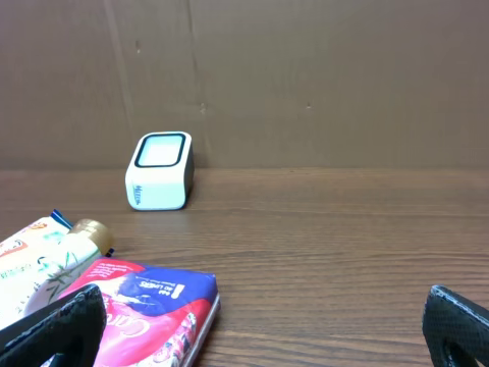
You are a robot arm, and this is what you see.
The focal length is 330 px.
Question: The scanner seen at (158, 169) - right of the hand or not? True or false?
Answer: False

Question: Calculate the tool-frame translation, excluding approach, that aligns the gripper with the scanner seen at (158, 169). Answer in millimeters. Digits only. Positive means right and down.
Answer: (-158, 117)

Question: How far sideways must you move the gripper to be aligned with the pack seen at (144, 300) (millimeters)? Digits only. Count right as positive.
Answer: -96

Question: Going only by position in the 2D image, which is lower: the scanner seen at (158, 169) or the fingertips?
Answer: The fingertips

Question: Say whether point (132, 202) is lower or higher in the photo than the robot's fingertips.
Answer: Higher

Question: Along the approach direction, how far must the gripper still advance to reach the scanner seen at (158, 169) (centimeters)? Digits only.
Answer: 38.6

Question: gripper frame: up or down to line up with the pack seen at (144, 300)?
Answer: down

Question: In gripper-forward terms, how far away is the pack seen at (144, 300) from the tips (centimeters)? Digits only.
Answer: 12.9

